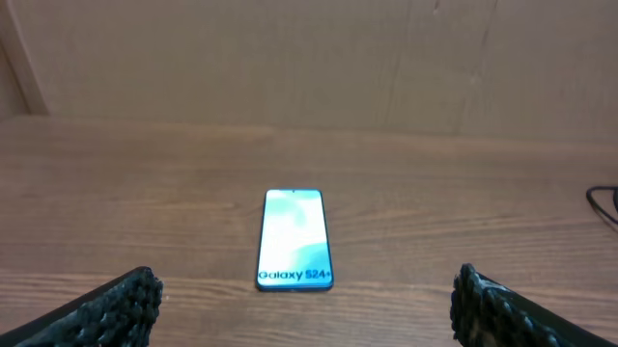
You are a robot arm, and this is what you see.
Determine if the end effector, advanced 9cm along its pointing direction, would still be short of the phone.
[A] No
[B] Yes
[B]

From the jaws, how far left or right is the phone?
1.4cm to the left

